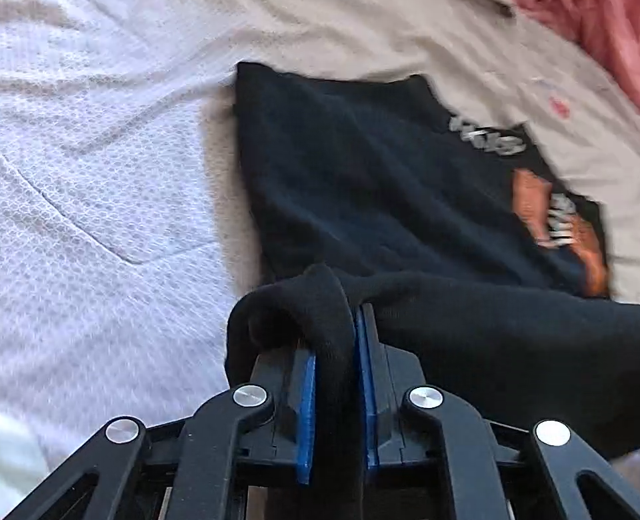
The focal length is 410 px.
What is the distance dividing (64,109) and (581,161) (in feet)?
1.809

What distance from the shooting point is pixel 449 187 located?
10.54 inches

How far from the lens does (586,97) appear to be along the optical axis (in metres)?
0.525

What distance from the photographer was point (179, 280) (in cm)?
18.6

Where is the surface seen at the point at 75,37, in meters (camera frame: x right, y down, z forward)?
(-0.159, -0.137, 0.200)

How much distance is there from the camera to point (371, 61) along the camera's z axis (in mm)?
313

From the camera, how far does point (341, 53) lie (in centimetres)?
30.2

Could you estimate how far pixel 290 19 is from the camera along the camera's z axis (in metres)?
0.288

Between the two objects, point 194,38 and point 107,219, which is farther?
point 194,38

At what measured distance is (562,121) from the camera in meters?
0.442

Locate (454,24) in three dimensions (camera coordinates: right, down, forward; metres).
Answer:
(0.160, -0.278, 0.413)

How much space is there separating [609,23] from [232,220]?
2.463 feet

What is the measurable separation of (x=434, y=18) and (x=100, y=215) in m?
0.406

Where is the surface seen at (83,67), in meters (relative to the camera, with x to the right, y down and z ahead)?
(-0.144, -0.112, 0.198)

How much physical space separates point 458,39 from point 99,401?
18.11 inches

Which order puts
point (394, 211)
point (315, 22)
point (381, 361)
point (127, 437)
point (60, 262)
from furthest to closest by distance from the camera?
point (315, 22) > point (394, 211) > point (60, 262) > point (381, 361) > point (127, 437)

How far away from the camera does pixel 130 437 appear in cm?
6.7

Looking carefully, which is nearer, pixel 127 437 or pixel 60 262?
pixel 127 437

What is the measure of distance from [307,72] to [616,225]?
434mm

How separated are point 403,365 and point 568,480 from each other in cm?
4.7

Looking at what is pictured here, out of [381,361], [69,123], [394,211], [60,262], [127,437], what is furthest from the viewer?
[394,211]

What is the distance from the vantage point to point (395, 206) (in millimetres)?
239
